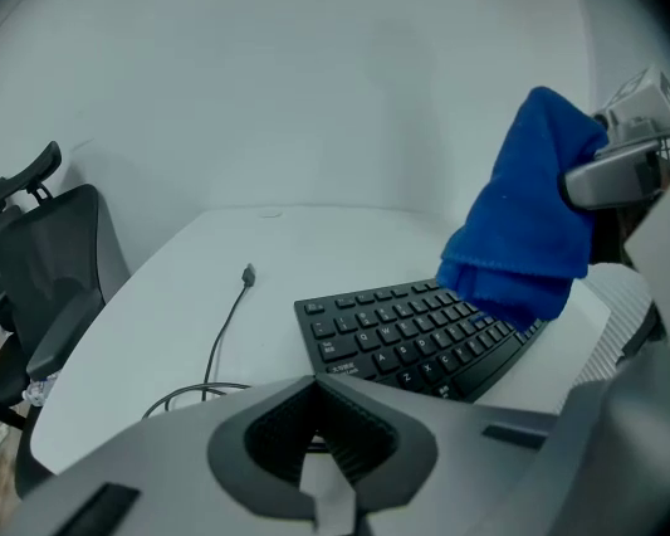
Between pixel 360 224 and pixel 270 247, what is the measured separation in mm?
217

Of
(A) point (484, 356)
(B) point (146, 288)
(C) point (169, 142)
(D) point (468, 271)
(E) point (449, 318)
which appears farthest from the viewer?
(C) point (169, 142)

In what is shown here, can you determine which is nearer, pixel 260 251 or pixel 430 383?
pixel 430 383

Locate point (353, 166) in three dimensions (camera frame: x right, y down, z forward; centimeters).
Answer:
(5.6, -28.7, 50.9)

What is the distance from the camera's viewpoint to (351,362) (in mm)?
120

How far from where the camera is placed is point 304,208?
0.51 meters

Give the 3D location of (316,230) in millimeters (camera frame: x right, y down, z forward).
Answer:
(-37, -75, 379)

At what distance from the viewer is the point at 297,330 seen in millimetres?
166

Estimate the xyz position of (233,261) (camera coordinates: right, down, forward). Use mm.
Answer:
(-152, -12, 260)

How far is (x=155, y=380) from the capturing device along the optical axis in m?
0.10

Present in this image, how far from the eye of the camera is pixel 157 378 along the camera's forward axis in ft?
0.33

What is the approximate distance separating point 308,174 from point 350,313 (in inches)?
18.11

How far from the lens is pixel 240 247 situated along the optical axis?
0.977 feet

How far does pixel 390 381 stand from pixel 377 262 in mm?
195

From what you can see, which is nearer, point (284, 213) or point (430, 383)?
point (430, 383)

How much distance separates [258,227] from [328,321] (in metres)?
0.31

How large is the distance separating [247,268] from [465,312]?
24.7cm

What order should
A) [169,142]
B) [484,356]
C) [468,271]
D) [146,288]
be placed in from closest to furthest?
[468,271]
[484,356]
[146,288]
[169,142]

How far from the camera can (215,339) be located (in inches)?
5.69

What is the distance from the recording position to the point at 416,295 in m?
0.19

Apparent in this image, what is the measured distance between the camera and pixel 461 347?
0.14 m

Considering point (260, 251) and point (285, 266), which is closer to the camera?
point (285, 266)

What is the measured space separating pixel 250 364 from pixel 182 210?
1.852ft
